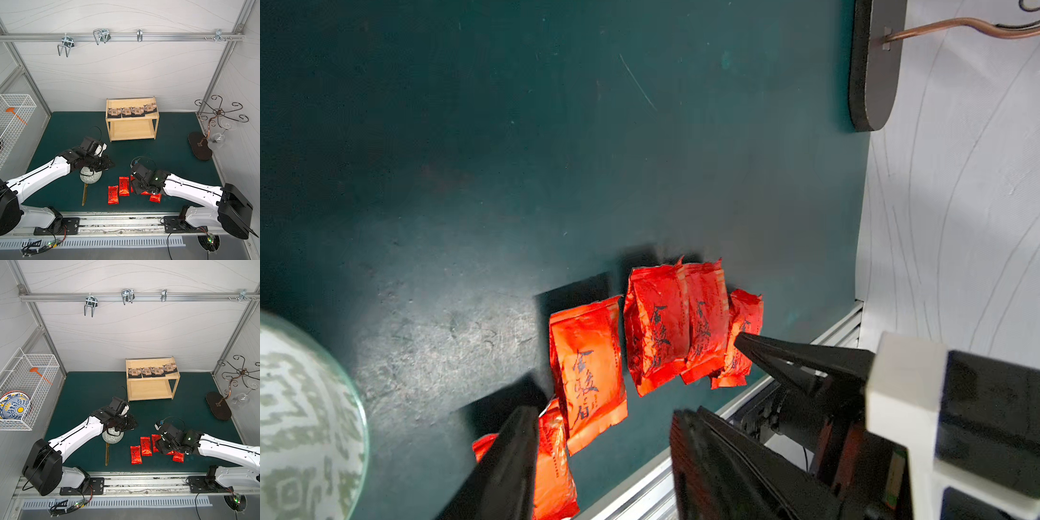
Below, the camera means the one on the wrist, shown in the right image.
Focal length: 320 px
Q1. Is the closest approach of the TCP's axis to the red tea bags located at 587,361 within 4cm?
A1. No

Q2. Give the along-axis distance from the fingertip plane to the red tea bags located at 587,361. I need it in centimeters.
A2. Ignoring sideways offset, the red tea bags located at 587,361 is ahead of the fingertips along the gripper's axis by 9.6cm.

